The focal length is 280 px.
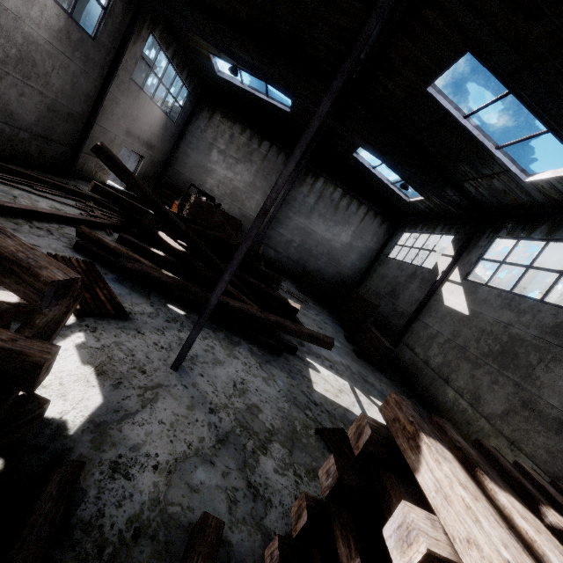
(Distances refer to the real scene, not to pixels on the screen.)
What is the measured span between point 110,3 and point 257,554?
14.6m

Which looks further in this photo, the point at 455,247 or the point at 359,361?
the point at 455,247

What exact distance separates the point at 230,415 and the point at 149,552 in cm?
195

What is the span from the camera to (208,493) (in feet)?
9.71

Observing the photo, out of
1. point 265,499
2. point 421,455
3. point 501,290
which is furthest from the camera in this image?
point 501,290

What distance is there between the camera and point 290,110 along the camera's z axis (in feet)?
50.6

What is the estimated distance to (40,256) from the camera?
1969 mm

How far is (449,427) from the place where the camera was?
2.43 m

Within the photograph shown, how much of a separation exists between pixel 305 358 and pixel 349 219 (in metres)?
14.3

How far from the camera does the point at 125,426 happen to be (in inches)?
123

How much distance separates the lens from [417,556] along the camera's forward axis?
136cm

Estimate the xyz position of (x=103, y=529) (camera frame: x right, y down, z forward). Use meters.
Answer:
(-1.41, 1.96, 2.23)

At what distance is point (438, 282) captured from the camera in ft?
41.5

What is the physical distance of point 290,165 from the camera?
385cm

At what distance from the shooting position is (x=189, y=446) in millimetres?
3338

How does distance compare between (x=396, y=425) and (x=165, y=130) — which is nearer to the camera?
(x=396, y=425)

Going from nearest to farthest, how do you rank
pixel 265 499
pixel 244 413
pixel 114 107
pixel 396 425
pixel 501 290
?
1. pixel 396 425
2. pixel 265 499
3. pixel 244 413
4. pixel 501 290
5. pixel 114 107

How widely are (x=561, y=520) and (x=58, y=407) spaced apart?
171 inches

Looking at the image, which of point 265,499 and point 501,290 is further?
point 501,290

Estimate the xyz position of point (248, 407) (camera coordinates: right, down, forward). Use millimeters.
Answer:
(-538, 2058, 4590)

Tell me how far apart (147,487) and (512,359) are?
9556mm

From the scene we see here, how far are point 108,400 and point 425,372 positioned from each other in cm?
1079

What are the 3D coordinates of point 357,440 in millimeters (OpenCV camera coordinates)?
(591, 1233, 2186)
